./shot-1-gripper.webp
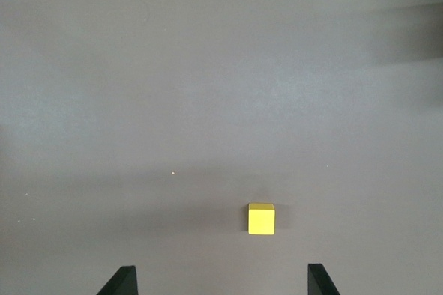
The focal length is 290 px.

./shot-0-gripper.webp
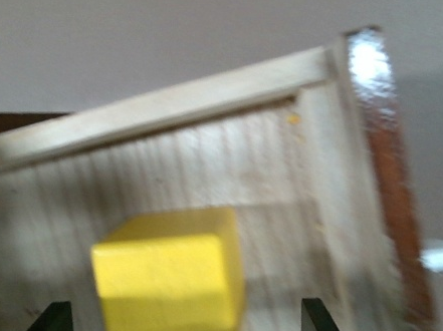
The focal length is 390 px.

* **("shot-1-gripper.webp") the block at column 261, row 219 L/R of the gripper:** Right
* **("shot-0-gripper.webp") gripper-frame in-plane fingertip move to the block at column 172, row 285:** 4 millimetres to the left, 22 millimetres up
